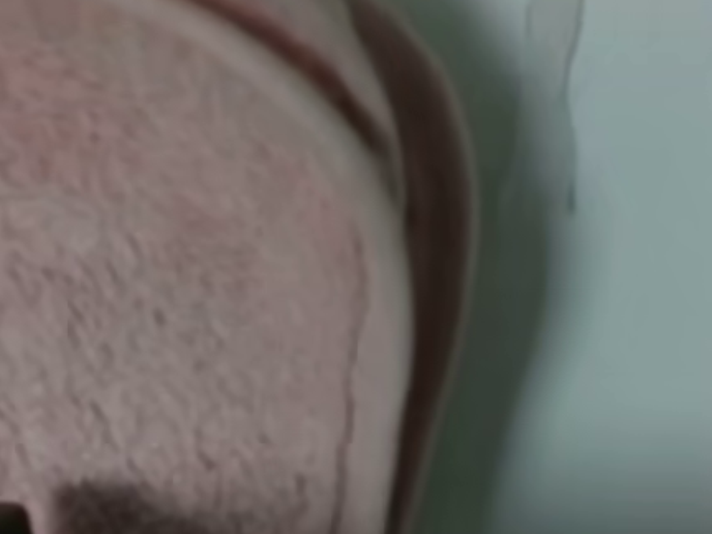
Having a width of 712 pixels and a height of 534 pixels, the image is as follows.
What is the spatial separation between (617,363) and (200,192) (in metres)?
0.064

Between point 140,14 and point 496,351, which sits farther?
point 496,351

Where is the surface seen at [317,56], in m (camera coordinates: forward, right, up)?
(0.114, -0.004, 0.023)

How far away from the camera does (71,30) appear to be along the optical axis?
0.381ft

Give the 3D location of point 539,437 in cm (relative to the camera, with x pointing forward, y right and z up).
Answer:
(14.5, 2.7, -2.5)

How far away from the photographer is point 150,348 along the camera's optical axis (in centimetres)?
12.7

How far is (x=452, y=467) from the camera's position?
5.76 inches

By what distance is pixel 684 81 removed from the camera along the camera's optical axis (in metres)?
0.134

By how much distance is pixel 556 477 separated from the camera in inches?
5.74

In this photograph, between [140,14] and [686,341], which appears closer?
[140,14]

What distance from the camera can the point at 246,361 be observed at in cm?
12.6

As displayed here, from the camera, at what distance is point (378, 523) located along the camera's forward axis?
12.7 cm

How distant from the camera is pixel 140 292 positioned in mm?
125

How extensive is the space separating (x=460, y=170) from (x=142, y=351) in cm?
4.6

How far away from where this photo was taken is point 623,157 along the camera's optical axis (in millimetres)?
136

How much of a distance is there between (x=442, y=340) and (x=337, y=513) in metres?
0.027

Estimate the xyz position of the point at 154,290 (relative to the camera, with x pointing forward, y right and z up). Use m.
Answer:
(0.125, -0.025, -0.003)

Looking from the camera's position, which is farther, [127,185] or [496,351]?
[496,351]

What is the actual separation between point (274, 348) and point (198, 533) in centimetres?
2.8
